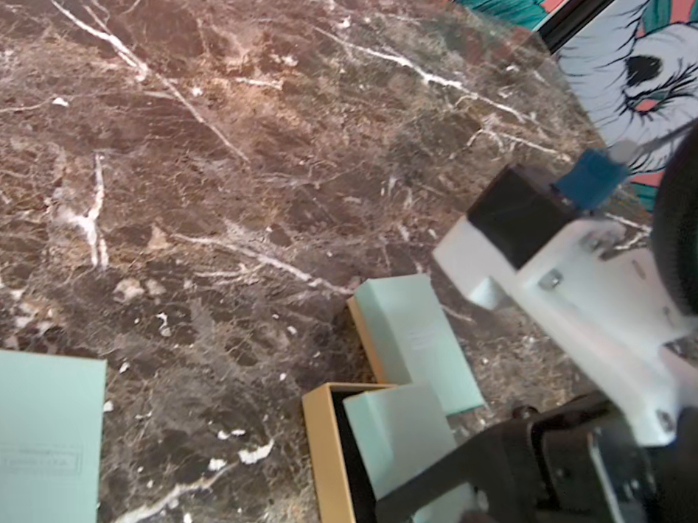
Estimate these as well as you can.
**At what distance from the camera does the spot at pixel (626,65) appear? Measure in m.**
0.776 m

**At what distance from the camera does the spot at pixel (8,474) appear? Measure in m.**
0.154 m

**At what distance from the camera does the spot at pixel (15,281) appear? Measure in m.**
0.208 m

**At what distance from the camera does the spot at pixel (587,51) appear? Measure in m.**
0.807 m

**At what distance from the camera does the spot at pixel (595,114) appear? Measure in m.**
0.797 m

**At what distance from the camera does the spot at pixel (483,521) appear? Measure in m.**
0.099 m

